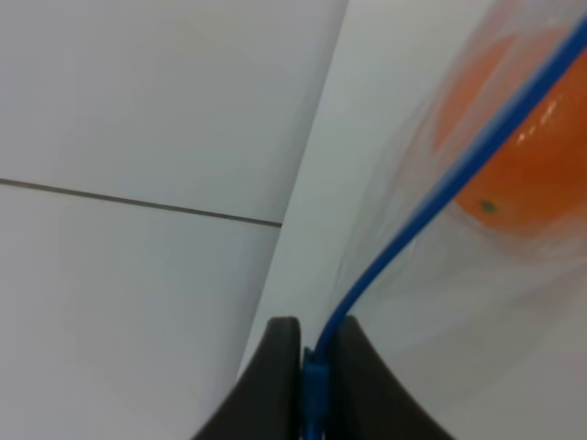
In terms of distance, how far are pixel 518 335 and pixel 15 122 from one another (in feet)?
1.05

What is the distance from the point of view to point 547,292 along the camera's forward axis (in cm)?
25.0

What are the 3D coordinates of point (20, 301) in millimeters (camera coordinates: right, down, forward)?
(-182, 56, 376)

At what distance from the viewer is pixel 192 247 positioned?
386mm

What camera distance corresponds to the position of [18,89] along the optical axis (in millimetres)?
355

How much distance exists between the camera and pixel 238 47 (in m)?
0.35

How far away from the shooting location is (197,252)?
15.26 inches

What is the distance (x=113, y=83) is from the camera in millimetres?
357

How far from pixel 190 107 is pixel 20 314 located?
18.0 cm

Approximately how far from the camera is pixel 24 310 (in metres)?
0.38

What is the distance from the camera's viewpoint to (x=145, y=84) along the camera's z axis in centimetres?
35.8

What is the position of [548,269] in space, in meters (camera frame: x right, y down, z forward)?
(0.113, 0.024, 0.250)

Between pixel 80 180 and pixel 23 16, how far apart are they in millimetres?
105

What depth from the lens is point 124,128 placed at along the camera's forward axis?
36.3 centimetres

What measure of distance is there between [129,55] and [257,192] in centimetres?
11.8

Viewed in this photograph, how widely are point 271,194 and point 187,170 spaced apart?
5.8 centimetres

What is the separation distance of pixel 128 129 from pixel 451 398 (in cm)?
25.1

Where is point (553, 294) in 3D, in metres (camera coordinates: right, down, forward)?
(0.115, 0.034, 0.247)
